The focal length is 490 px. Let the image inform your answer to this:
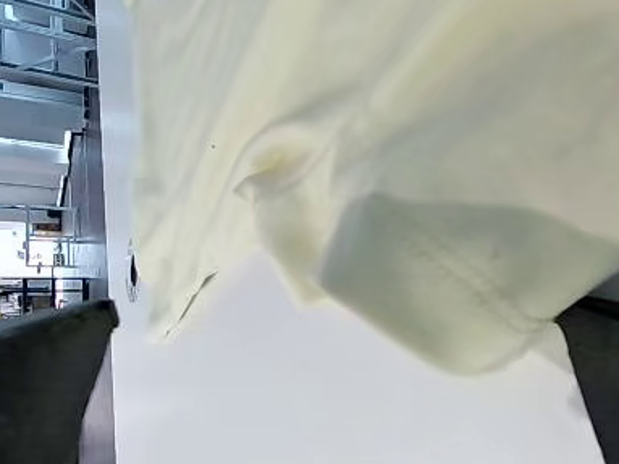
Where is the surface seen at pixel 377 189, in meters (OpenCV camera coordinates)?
(0.014, -0.009, 0.105)

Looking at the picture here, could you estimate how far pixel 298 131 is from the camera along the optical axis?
19.0 cm

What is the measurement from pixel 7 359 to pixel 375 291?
0.063 m

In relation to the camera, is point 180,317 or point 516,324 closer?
point 516,324

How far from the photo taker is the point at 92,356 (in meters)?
0.092

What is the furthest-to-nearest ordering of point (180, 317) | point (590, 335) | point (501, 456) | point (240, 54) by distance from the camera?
point (180, 317) > point (240, 54) > point (501, 456) > point (590, 335)

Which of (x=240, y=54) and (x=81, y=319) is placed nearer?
(x=81, y=319)

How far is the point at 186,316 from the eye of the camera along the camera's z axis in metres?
0.340

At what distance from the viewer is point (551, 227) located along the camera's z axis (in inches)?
3.14

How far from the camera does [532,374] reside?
0.091 m

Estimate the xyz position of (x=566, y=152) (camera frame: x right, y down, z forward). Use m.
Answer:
(0.050, -0.015, 0.093)

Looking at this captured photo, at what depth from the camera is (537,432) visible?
0.092m

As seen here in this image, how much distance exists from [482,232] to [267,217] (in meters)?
0.119

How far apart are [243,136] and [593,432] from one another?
0.198m

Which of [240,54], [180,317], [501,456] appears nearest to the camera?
[501,456]

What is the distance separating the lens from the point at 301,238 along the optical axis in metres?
0.176

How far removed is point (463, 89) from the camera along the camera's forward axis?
0.117 meters

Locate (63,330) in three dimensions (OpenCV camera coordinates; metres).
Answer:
(-0.040, 0.017, 0.084)

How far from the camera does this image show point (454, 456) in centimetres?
11.3

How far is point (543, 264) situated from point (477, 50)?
0.192 feet

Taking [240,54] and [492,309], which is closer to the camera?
[492,309]

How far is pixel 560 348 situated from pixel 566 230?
2.1 cm

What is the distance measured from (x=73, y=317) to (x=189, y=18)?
0.290 meters
